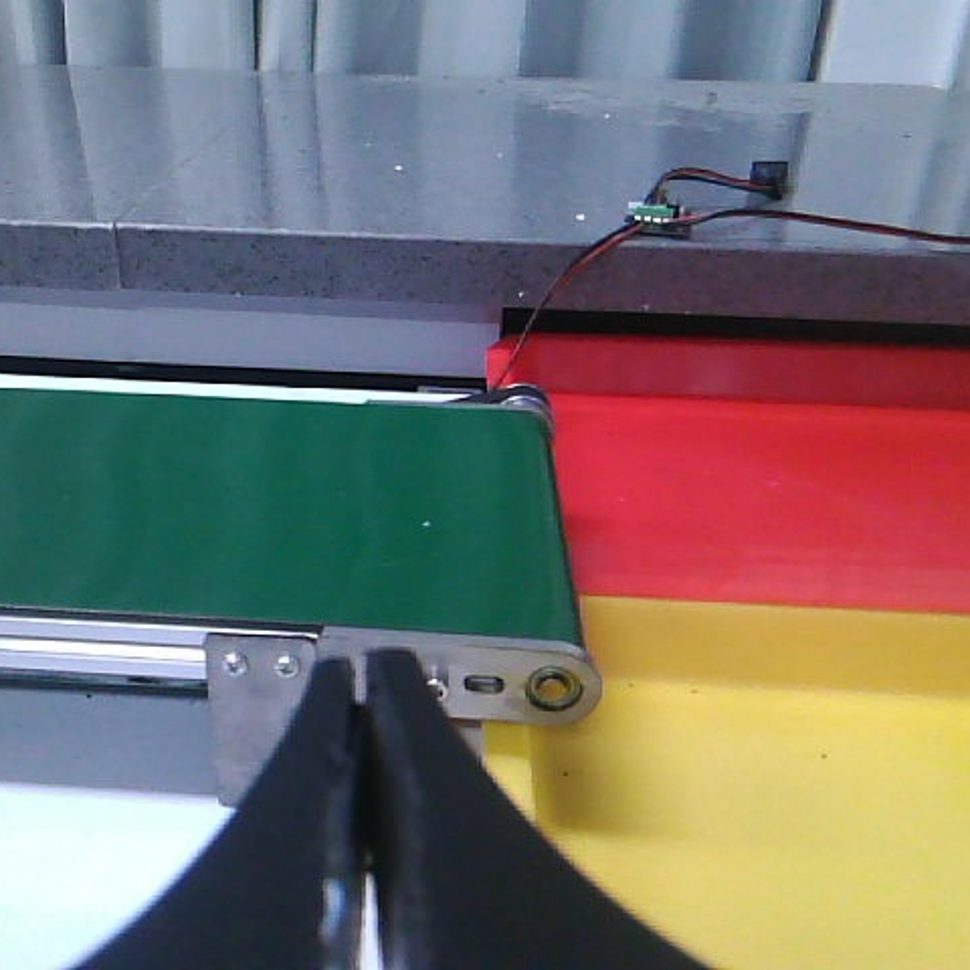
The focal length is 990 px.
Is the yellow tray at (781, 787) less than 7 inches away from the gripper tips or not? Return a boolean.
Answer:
False
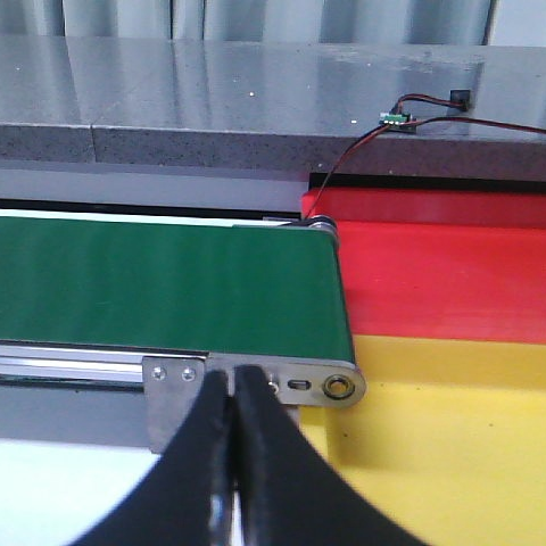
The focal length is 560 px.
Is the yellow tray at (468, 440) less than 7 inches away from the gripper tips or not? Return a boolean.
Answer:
False
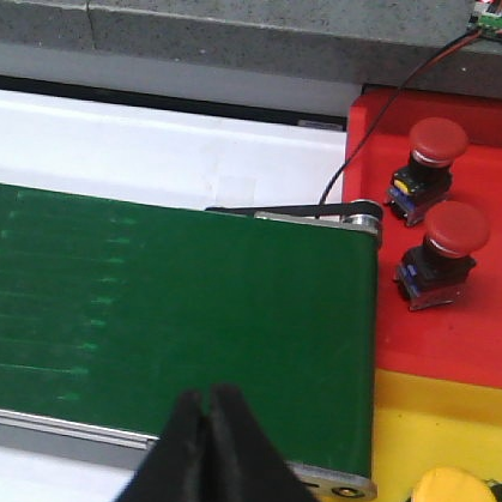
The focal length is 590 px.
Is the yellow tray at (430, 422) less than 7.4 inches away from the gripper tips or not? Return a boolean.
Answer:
False
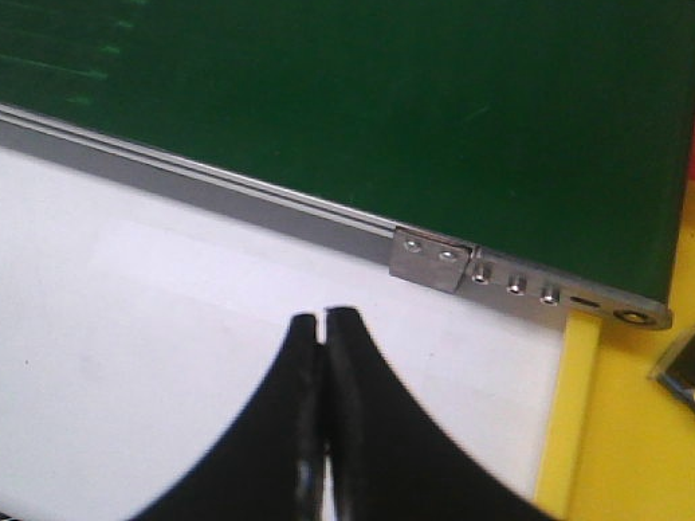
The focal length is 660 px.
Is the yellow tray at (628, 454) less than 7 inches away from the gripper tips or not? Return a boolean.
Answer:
False
